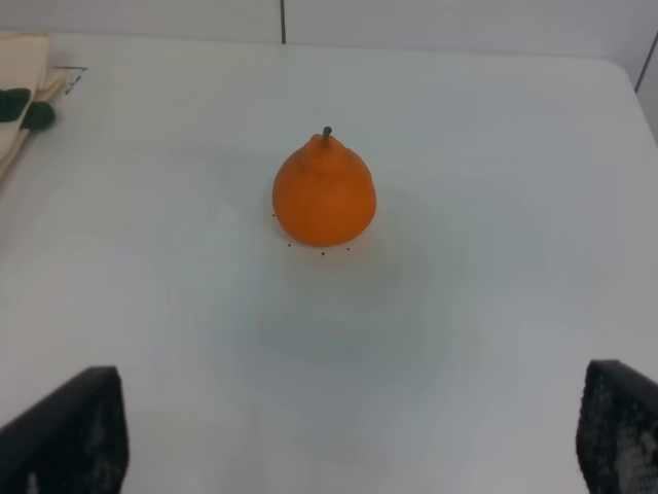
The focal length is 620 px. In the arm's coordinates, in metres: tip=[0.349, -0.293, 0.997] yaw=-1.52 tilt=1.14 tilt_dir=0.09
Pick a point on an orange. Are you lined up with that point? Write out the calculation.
Orange: at (324, 197)
Spot straight below the gripper: below the picture
Gap right in the picture ≈ -0.012 m
Gap up in the picture ≈ 0.268 m
Picture right, in the arm's axes = (cos(yaw), sin(yaw)) = (cos(-1.52), sin(-1.52)) = (0.051, -0.999)
Picture up, in the arm's axes = (-sin(yaw), cos(yaw)) = (0.999, 0.051)
Move = gap right * picture right + gap up * picture up = -0.012 * (0.051, -0.999) + 0.268 * (0.999, 0.051) = (0.267, 0.026) m
Target = tip + move = (0.349, -0.293) + (0.267, 0.026) = (0.616, -0.267) m
Distance to move = sqrt(0.267^2 + 0.026^2) = 0.268 m
Lined up (within 0.02 m)? 0.268 >= 0.02, so no
